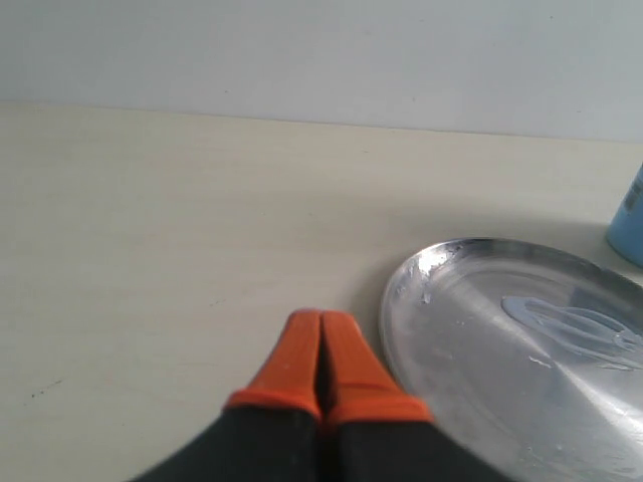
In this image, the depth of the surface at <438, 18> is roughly 60.9 cm.
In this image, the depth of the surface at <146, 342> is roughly 33.5 cm.
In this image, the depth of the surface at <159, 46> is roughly 59.6 cm.
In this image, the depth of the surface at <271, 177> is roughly 54.2 cm.
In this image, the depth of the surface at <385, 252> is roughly 45.2 cm.
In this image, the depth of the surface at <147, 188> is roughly 49.4 cm.
